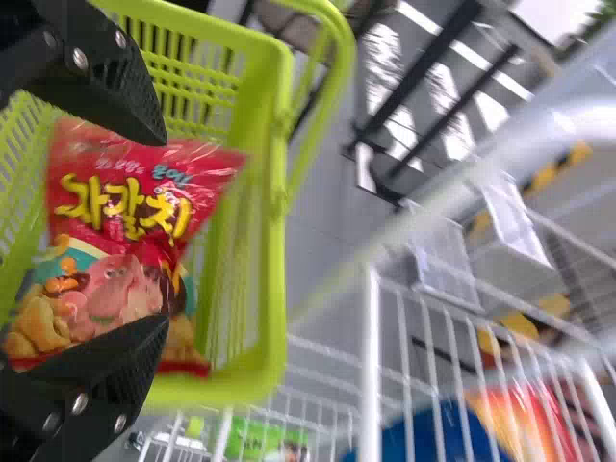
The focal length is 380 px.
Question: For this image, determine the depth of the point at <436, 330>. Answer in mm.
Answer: approximately 1687 mm

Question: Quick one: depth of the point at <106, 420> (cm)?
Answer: approximately 12.0 cm

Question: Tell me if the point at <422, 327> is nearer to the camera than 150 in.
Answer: yep

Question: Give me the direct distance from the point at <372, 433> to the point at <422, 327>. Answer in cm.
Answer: approximately 154.7 cm

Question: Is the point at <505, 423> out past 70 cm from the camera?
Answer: nope

